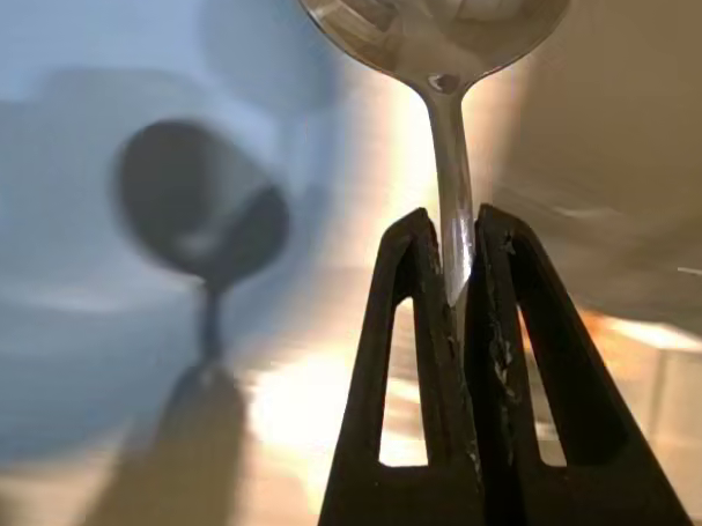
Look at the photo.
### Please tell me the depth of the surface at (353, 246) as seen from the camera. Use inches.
The surface at (353, 246) has a depth from the camera of 9.8 in.

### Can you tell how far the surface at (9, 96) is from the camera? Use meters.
From the lens, the surface at (9, 96) is about 0.229 m away.

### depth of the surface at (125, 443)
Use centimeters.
The distance between the lens and the surface at (125, 443) is 21.9 cm.

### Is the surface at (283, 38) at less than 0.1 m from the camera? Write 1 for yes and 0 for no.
0

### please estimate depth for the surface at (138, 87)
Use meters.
The distance from the camera to the surface at (138, 87) is 0.235 m.

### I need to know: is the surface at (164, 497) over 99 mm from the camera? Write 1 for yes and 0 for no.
1

